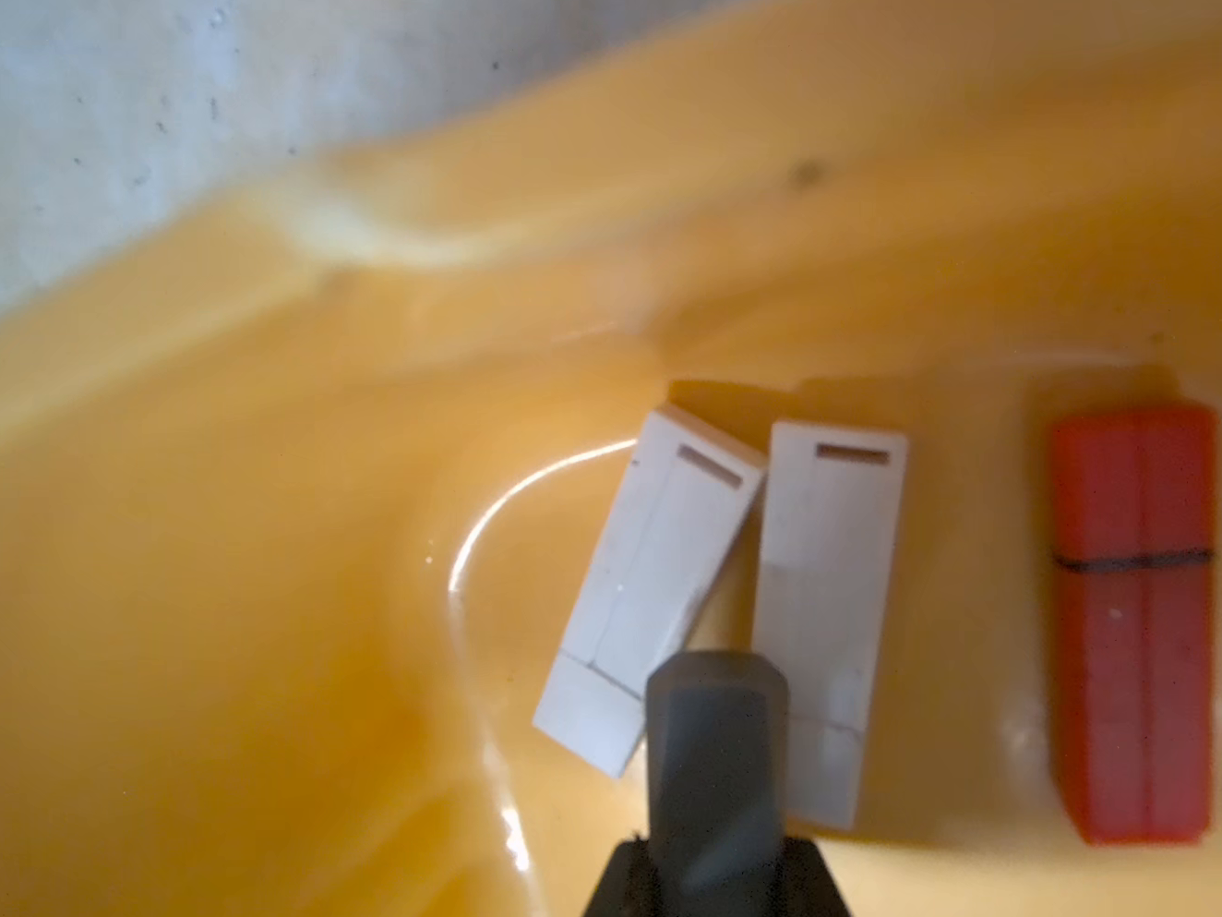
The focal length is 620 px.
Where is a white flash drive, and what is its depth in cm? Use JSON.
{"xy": [690, 482], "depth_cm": 8.9}
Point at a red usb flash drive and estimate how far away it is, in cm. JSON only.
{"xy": [1133, 463], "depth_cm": 7.4}
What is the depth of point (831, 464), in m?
0.08
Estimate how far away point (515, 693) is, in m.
0.11
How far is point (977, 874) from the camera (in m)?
0.10
